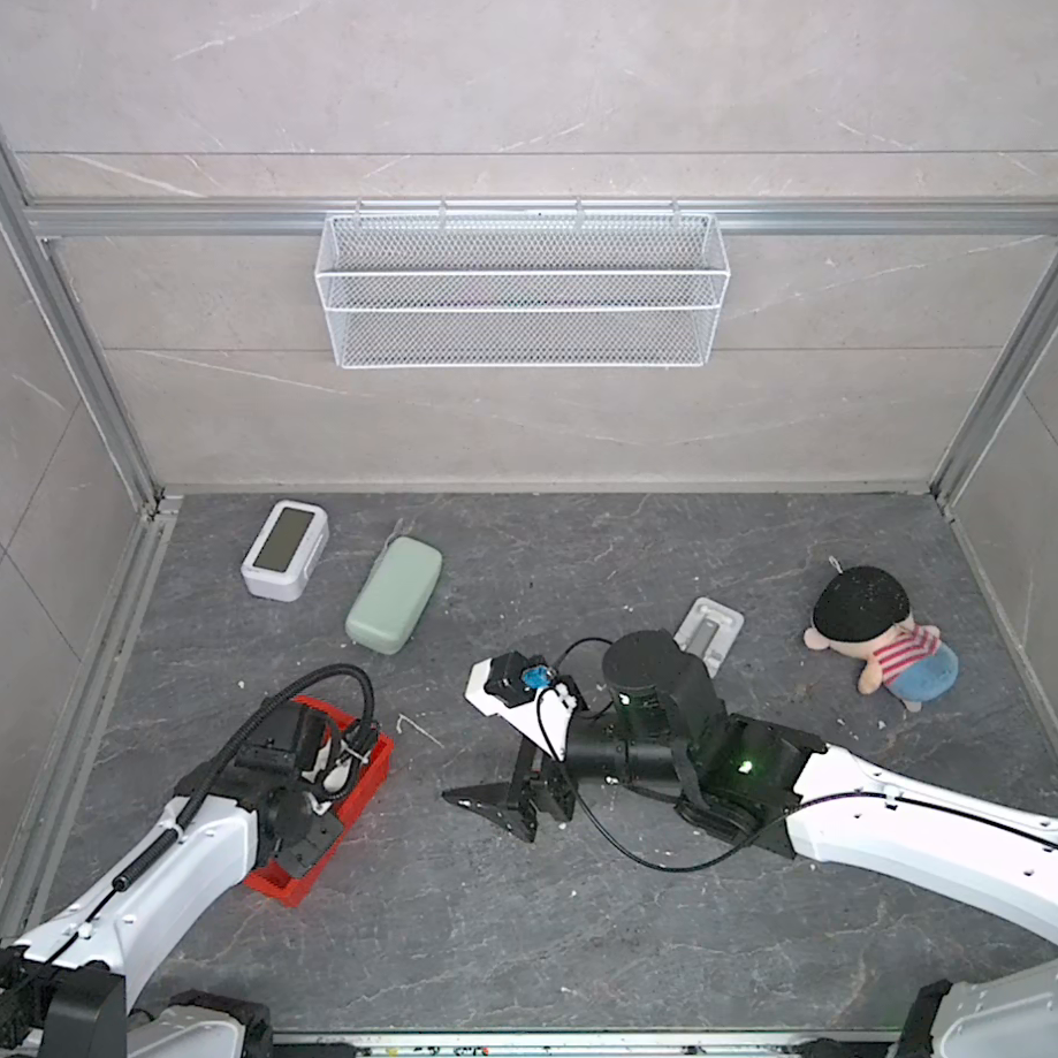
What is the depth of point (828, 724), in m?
1.001
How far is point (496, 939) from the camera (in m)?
0.837
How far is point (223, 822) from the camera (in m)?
0.585
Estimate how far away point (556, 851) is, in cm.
89.1
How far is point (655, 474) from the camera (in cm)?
126.7
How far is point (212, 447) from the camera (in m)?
1.225
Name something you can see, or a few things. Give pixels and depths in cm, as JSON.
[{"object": "red plastic bin", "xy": [268, 881], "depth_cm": 81.1}, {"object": "mint green zipper case", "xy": [385, 616], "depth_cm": 104.7}, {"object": "white digital clock", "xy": [290, 542], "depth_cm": 111.6}]
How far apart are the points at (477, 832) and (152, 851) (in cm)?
42.5
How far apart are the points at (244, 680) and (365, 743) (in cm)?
29.2
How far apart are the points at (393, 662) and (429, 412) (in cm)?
35.9
